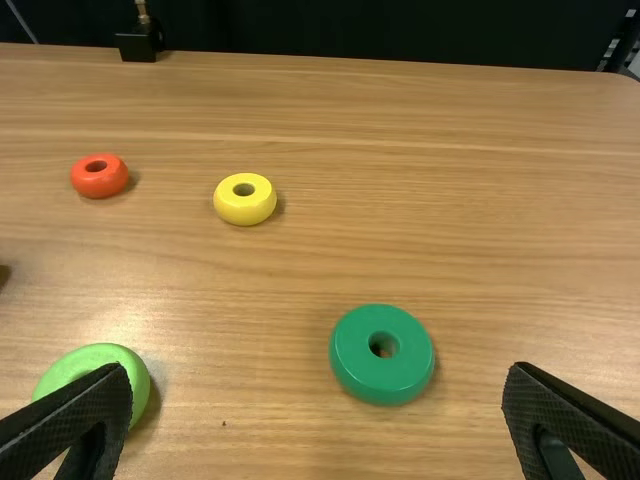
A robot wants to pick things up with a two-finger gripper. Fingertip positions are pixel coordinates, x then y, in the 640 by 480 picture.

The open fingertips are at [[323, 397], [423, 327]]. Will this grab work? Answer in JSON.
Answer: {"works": true}

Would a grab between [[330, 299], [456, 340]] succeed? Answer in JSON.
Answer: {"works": false, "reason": "slips"}

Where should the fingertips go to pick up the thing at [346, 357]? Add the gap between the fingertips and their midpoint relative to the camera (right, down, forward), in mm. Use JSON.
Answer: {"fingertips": [[313, 336], [448, 386]], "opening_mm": 79, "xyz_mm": [37, 67, 220]}

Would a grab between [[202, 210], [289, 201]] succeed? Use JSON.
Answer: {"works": true}

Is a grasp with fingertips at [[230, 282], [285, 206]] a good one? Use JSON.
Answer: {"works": false, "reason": "slips"}

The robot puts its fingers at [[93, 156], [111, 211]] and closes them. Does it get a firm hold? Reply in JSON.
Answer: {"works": true}

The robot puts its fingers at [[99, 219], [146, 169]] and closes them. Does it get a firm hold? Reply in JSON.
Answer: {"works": false, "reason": "slips"}

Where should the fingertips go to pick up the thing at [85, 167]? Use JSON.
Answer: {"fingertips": [[61, 194], [141, 170]]}

